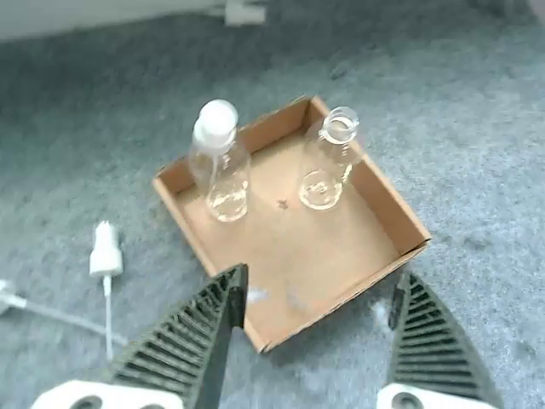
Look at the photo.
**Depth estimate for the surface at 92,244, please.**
308 mm

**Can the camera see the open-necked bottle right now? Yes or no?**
Yes

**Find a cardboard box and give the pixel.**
289,247

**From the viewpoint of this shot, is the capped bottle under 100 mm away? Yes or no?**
No

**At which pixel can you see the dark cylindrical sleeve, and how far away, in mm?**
Not found

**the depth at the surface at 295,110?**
328 mm

